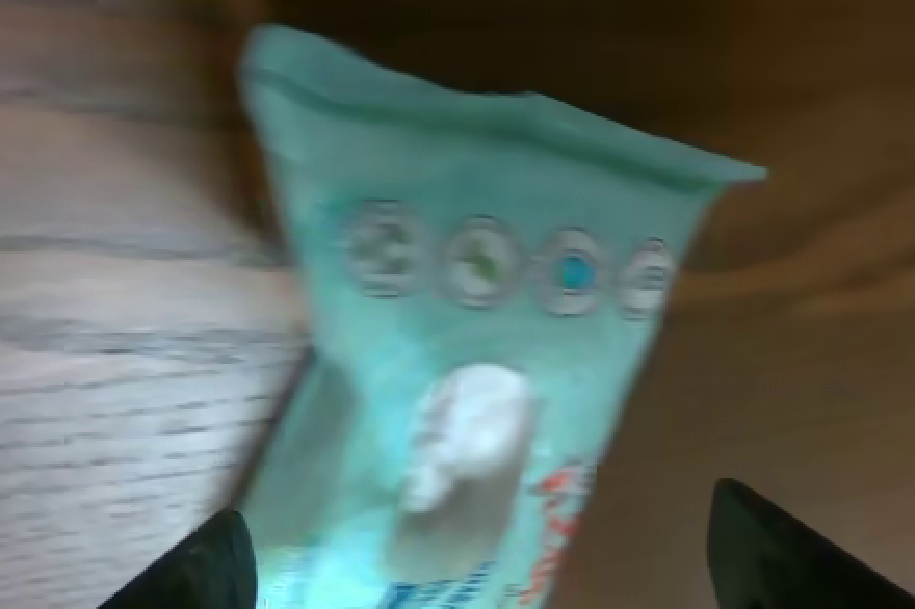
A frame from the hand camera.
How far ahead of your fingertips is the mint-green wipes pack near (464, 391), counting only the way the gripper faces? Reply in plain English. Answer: To be level with the mint-green wipes pack near (464, 391), the gripper must still advance 2 centimeters.
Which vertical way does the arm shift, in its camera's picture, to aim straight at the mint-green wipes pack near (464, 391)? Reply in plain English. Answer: For pointing at the mint-green wipes pack near (464, 391), the required shift in the wrist image is up.
